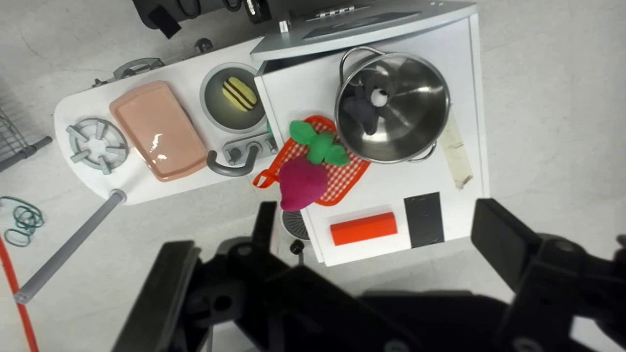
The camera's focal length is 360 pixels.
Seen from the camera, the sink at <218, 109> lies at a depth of 82cm.
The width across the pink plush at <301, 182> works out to 6cm.
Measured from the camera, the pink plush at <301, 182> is 42cm away.
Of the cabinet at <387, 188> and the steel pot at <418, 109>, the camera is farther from the cabinet.
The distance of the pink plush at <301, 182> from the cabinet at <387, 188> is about 13cm.
